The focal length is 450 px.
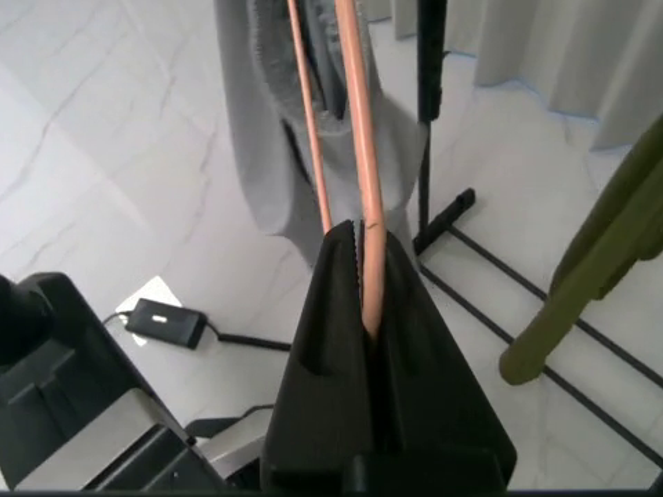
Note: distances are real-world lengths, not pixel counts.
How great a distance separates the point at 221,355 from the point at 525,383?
2.391 ft

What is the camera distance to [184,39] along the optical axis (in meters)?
1.798

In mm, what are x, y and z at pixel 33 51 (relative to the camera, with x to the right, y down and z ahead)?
(-1339, -885, 1930)

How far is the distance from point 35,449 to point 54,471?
36mm

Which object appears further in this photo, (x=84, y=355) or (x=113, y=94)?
(x=113, y=94)

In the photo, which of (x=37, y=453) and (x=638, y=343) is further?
(x=638, y=343)

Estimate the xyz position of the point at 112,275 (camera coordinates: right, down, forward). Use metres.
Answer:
(-0.650, 0.079, 1.292)

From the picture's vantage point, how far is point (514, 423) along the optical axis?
0.956m

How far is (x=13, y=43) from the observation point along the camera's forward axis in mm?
1986

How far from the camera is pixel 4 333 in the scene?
0.447 m

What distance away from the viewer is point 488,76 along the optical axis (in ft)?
4.595

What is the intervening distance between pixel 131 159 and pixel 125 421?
4.163 feet

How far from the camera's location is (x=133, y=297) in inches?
49.13

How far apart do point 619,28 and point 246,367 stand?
1.217 meters

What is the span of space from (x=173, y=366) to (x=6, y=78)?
1.615m

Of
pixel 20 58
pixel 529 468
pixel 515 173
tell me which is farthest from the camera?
pixel 20 58

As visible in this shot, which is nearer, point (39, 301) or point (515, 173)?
point (39, 301)

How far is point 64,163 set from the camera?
5.073ft

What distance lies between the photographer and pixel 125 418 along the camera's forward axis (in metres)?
0.441

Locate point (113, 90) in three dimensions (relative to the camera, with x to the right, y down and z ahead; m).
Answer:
(-0.856, -0.622, 1.706)

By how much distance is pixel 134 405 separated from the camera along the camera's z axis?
17.68 inches

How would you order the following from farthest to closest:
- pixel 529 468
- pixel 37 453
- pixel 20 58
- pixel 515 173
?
pixel 20 58 > pixel 515 173 > pixel 529 468 > pixel 37 453

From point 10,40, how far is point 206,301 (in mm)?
1792
